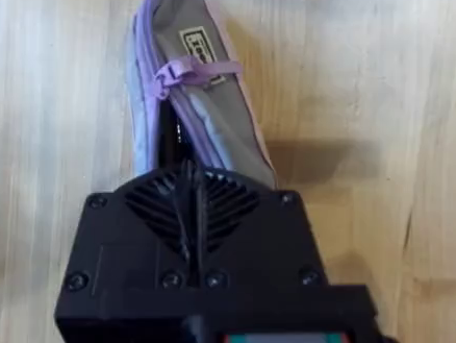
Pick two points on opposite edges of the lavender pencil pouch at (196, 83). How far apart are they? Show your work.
Actual size ~ 7.1 cm
Endpoints: (130, 88), (242, 81)
Size in the image = sqrt((242 - 130)**2 + (88 - 81)**2) = 112 px
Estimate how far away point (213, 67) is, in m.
0.23
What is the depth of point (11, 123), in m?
0.32
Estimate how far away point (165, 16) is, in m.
0.23
